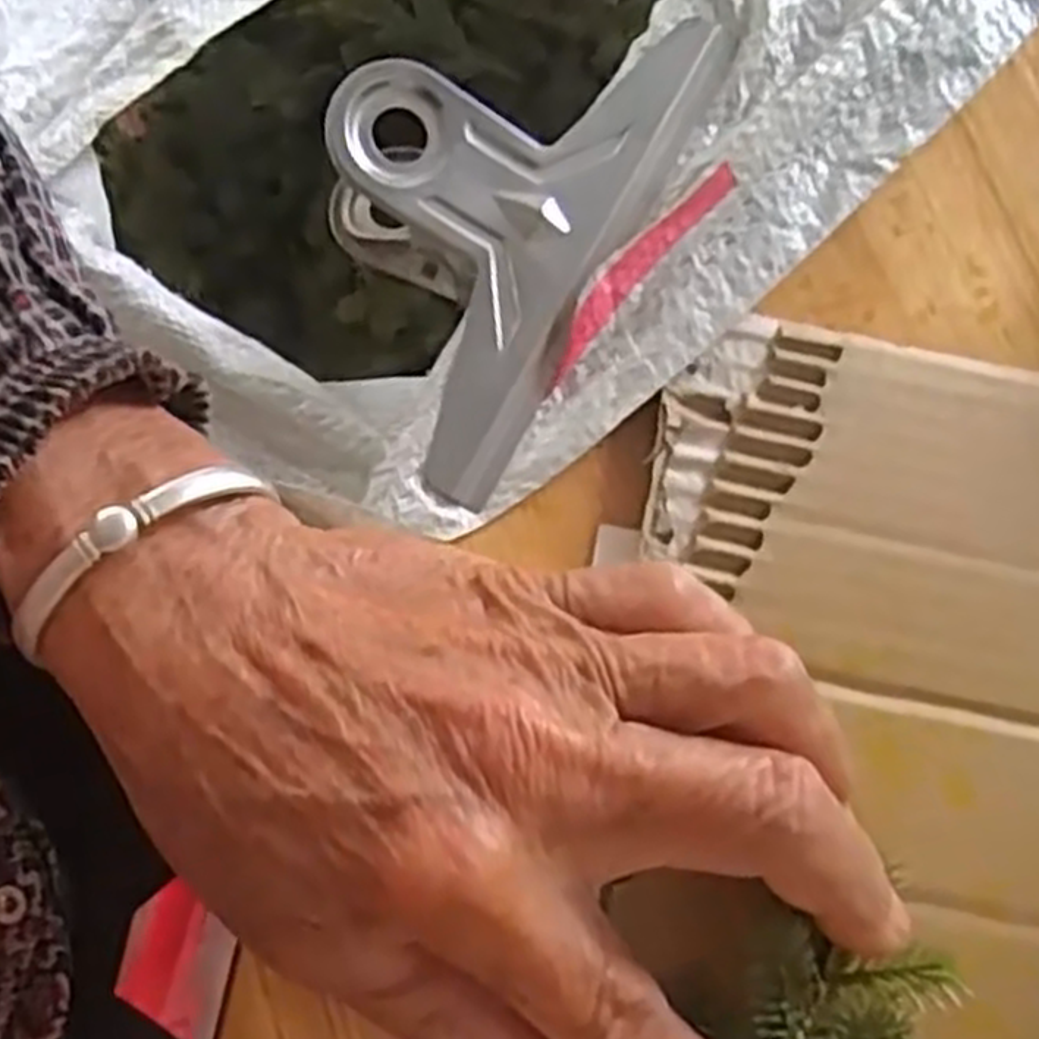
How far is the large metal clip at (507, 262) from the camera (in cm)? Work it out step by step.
Edge pixels: (707, 18), (439, 502)
True size ≈ 12.7 cm
Size in the image = √((707 − 439)² + (502 − 18)²) = 553 px
Focal length ≈ 1130 px
Depth = focal length × true size / size in the image = 1130 × 12.7 / 553 = 26.0 cm
